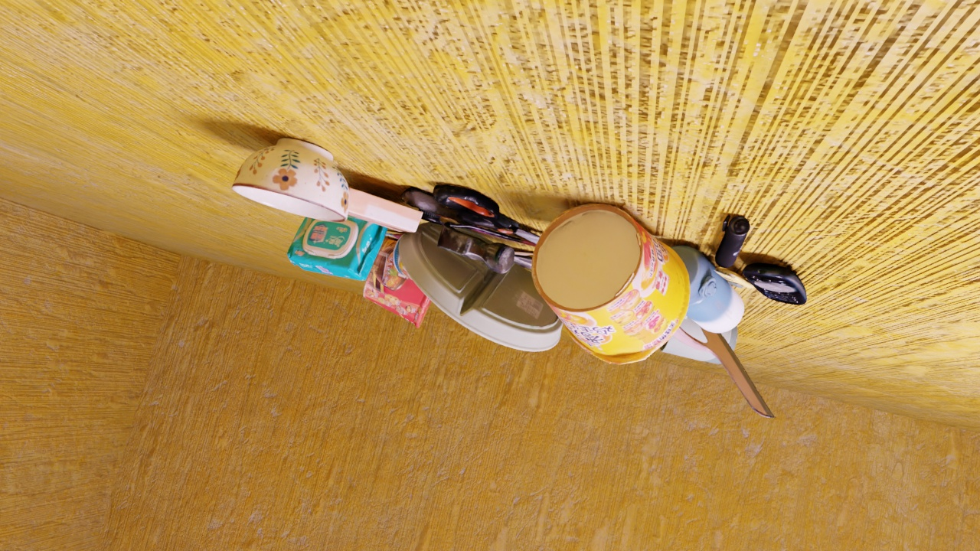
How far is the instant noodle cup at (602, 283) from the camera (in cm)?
67.6
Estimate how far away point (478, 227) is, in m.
0.875
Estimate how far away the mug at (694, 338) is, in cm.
113.4
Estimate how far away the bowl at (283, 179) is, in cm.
69.9
